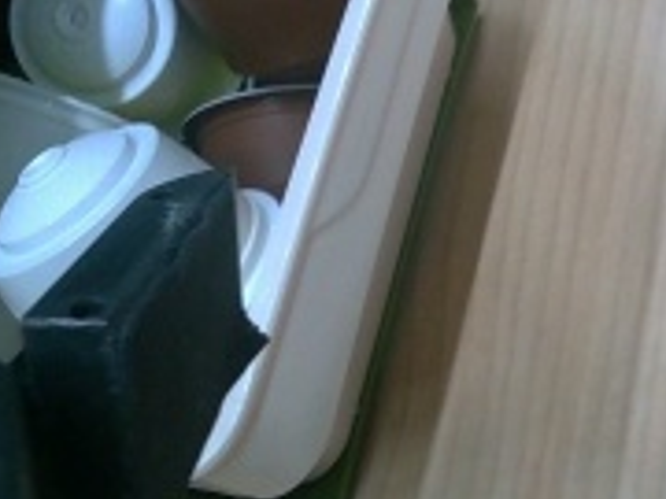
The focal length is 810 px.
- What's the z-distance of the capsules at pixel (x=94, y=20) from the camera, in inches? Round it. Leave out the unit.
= 7
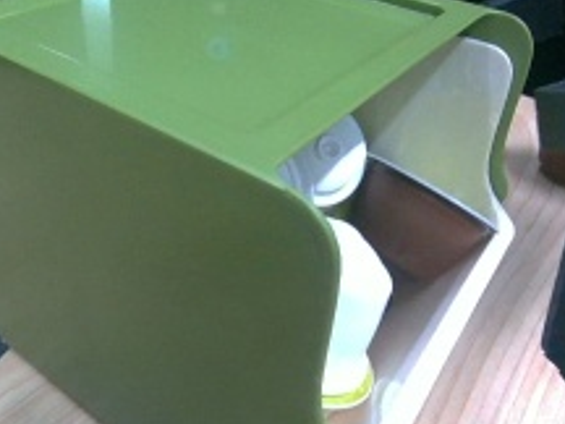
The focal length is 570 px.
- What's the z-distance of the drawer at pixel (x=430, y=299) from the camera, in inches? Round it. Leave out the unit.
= 8
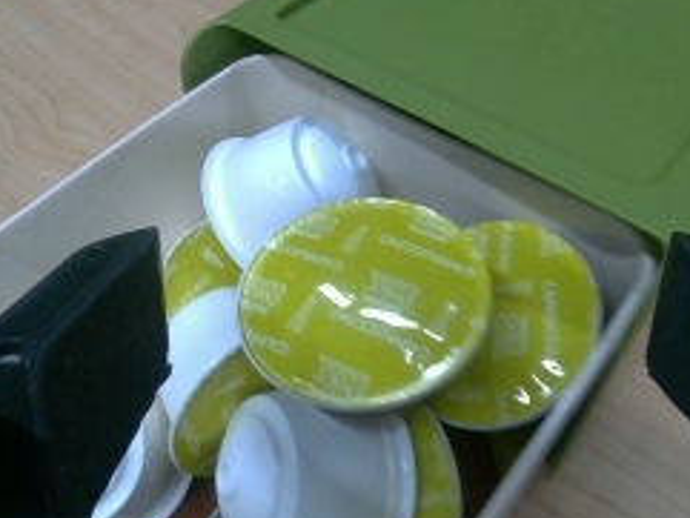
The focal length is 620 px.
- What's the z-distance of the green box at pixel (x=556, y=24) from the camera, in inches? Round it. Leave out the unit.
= 7
